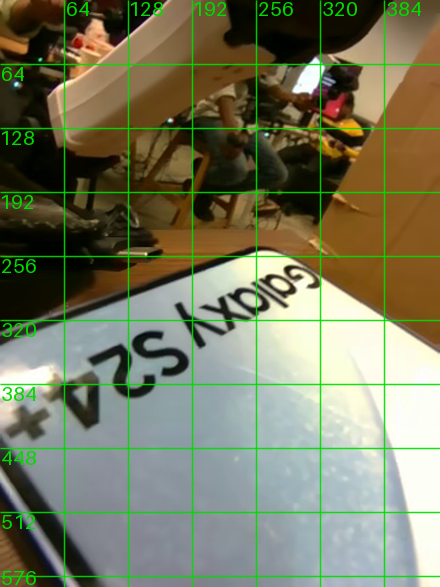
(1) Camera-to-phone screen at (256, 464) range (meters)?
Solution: It's about 0.047 m away.
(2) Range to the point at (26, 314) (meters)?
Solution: The point at (26, 314) sits about 0.062 m away.
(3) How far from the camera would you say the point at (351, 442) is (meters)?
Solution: Close to 0.054 m.
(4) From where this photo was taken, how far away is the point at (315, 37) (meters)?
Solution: It's about 0.225 m away.
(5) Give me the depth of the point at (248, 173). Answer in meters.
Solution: It's about 1.865 m away.
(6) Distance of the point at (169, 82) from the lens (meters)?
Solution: Roughly 0.263 m from the viewpoint.
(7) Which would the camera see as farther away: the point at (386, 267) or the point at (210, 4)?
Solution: Probably the point at (386, 267).
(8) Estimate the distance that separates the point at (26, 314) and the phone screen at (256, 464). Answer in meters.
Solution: Roughly 0.041 m in a straight line.
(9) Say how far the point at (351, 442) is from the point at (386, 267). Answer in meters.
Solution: Looks like 0.765 m.
